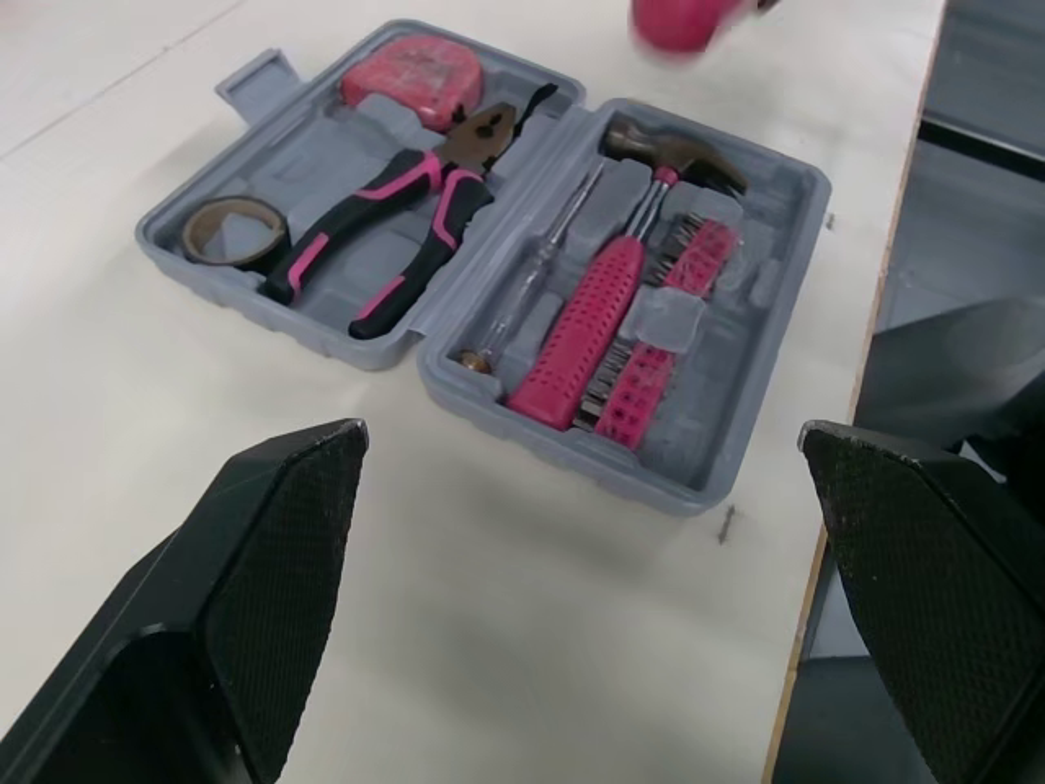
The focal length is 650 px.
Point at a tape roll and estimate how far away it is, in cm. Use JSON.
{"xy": [240, 232], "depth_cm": 26.2}
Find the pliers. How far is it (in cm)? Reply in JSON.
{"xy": [454, 167], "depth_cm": 29.2}
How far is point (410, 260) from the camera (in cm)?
26.2
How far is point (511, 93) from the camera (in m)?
0.338
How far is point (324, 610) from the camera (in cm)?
8.3
